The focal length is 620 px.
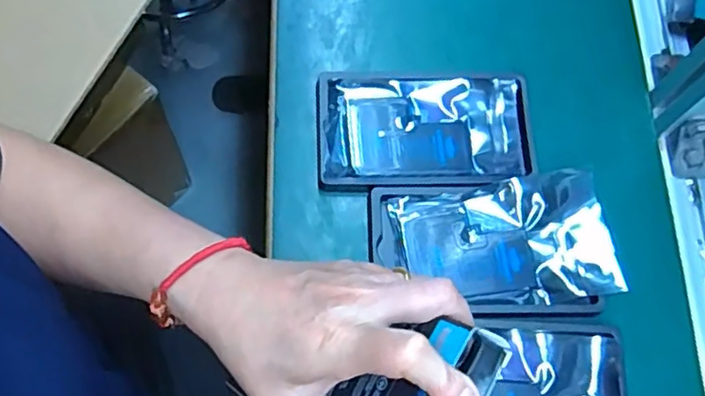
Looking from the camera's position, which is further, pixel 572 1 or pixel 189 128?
pixel 189 128

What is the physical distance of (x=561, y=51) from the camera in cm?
51.5

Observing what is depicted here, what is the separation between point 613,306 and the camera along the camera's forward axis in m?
0.437

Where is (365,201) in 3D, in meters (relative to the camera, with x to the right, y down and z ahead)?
(0.009, 0.003, 0.459)

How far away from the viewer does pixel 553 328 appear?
42.7 centimetres

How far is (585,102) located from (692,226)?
0.406ft

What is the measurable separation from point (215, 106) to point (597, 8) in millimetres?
869

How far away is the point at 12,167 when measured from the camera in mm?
354

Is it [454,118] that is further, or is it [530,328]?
[454,118]

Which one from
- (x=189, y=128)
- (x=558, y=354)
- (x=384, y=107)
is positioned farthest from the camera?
(x=189, y=128)

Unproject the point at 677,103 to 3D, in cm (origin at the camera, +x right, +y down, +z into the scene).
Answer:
(23.8, -6.8, 47.4)

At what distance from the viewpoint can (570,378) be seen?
0.415m

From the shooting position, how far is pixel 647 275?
0.463m

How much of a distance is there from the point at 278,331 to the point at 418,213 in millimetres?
189

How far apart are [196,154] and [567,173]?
3.012 ft

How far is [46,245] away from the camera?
33.4 centimetres

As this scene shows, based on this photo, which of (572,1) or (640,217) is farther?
(572,1)

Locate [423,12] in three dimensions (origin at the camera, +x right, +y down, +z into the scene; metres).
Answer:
(0.058, -0.152, 0.526)

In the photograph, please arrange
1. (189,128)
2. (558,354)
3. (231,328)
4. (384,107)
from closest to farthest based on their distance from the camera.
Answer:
(231,328), (558,354), (384,107), (189,128)

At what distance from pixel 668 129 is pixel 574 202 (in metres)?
0.101

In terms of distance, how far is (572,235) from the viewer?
0.448 meters

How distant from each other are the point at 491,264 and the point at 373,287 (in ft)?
0.545

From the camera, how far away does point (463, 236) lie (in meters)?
0.447
